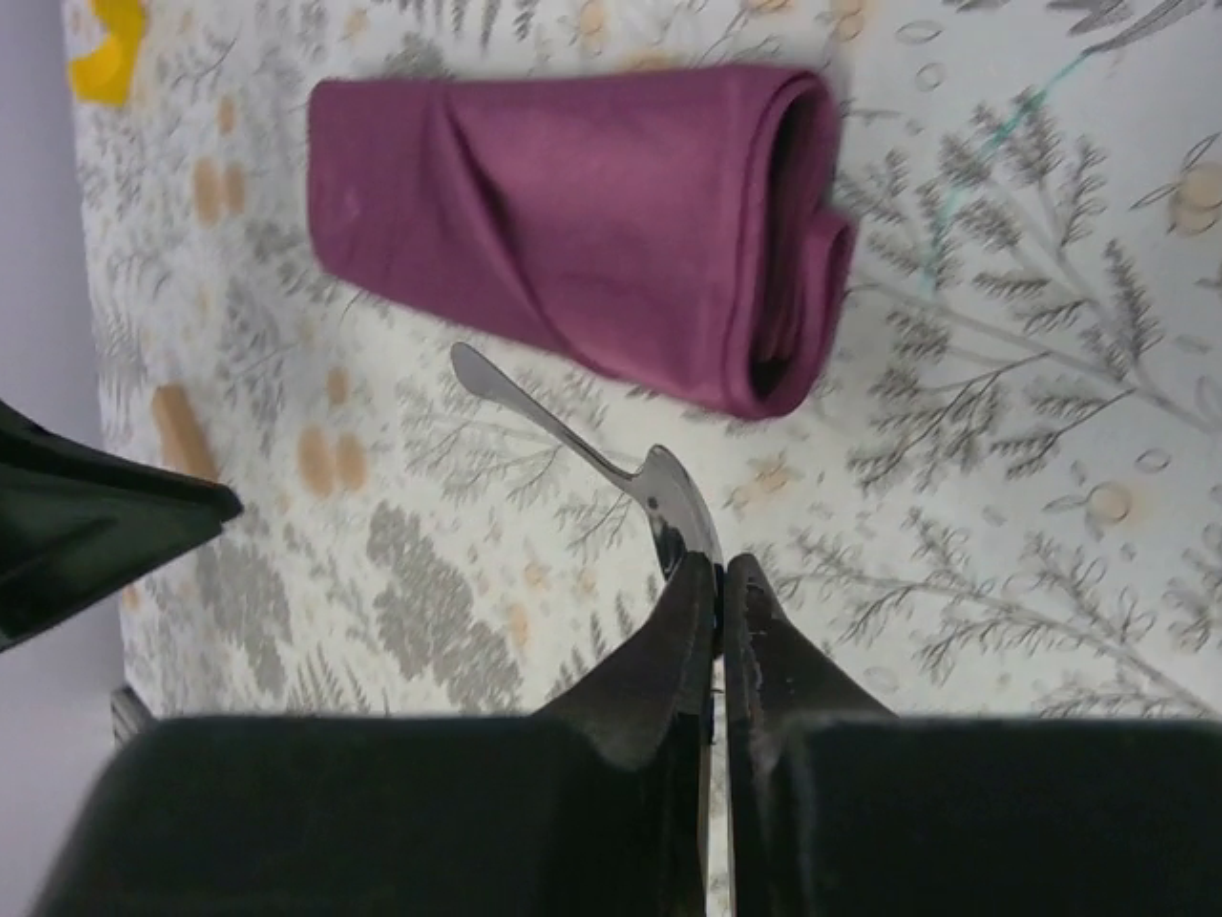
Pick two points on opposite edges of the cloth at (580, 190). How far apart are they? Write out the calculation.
Real span ≈ 8.9 cm
Edges: (580, 79), (580, 363)
Span in pixels = 363 - 79 = 284 px
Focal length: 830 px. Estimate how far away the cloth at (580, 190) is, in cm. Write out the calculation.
Depth = focal length · real span / span in pixels = 830 · 8.9 / 284 = 26.0 cm
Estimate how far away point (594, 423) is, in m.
0.294
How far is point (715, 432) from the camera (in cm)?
26.0
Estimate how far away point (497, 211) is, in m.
0.286
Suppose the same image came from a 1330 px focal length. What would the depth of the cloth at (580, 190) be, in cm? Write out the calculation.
Depth = focal length · real span / span in pixels = 1330 · 8.9 / 284 = 41.7 cm
